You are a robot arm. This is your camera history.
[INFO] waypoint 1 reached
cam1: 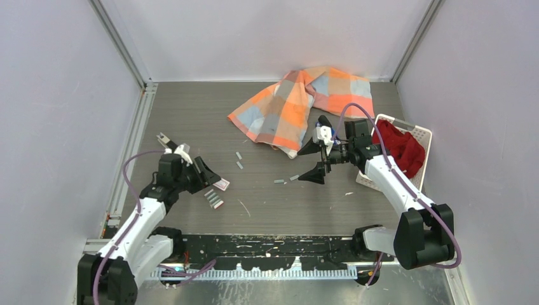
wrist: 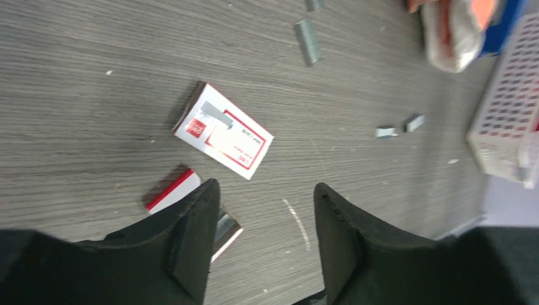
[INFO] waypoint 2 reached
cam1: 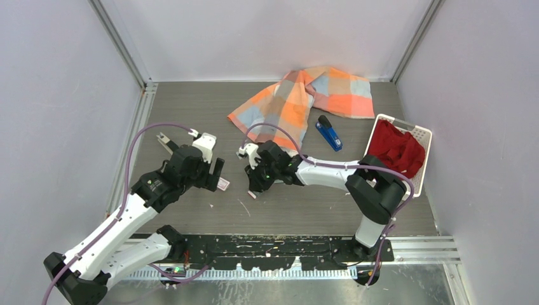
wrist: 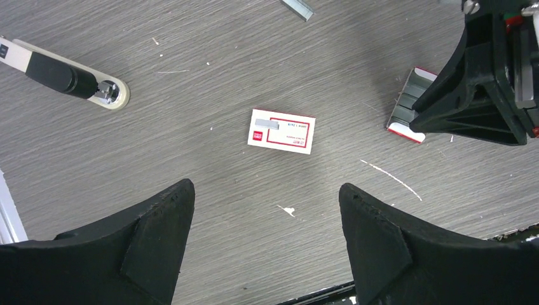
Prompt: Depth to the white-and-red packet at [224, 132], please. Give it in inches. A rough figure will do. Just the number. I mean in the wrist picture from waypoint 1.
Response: 7

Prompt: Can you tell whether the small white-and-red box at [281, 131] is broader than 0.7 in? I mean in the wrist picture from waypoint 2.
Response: Yes

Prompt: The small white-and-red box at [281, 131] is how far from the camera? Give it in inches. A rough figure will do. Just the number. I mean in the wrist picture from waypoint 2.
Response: 12

